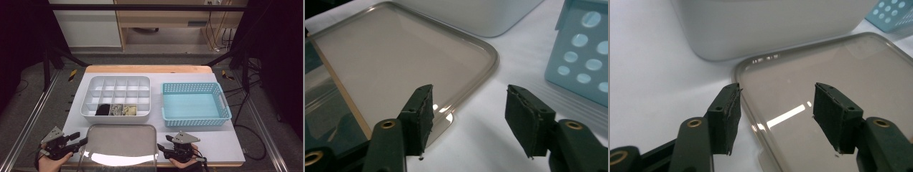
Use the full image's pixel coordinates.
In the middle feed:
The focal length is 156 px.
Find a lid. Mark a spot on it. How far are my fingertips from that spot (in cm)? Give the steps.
Where the fingertips would meet: pixel (468, 94), depth ≈ 11.2 cm
Lid: pixel (393, 60), depth ≈ 21.2 cm
Forward = object depth - fingertip depth = 21.2 - 11.2 = 10.0 cm
Right of the fingertips ≈ -9.4 cm
Down from the fingertips ≈ -4.1 cm
Straight-line distance = √(forward² + right² + down²) = √(10.0² + (-9.4)² + (-4.1)²) = 14.3 cm
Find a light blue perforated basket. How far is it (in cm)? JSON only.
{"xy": [584, 54], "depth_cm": 11.2}
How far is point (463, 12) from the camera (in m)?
0.205
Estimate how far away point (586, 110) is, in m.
0.130
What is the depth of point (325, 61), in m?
0.235
